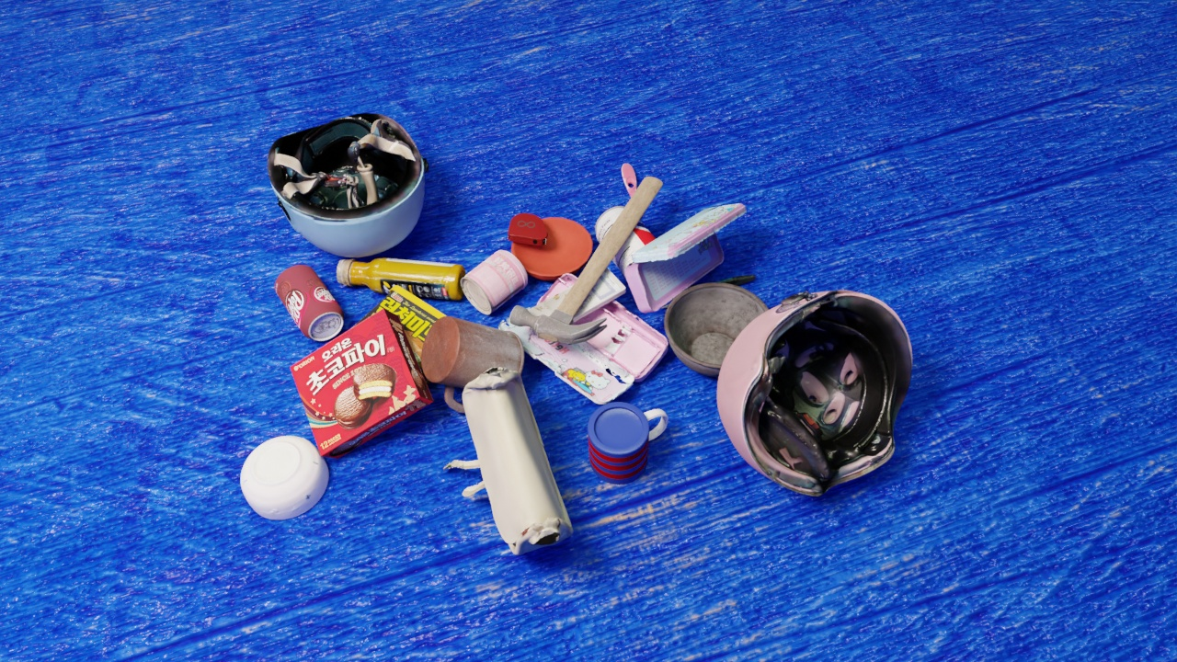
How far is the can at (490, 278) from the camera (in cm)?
122.5
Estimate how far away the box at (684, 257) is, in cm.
117.0
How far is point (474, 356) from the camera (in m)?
1.055
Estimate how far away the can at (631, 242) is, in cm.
125.2
